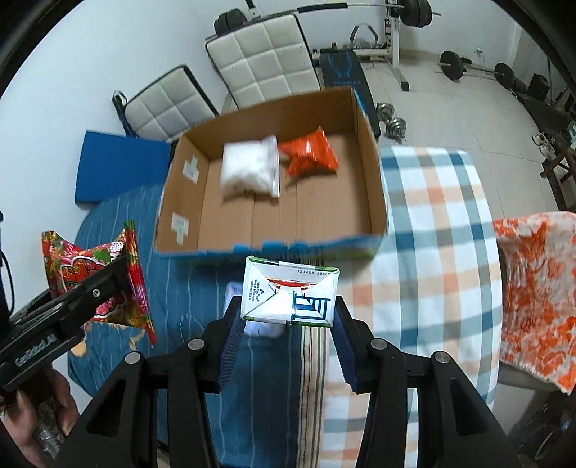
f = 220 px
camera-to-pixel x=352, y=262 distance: 31.8 cm
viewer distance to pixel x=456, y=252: 26.9 cm
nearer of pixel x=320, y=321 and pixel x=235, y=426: pixel x=320, y=321
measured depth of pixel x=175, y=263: 41.4 cm
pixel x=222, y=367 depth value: 6.8 cm
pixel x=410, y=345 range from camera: 26.1 cm
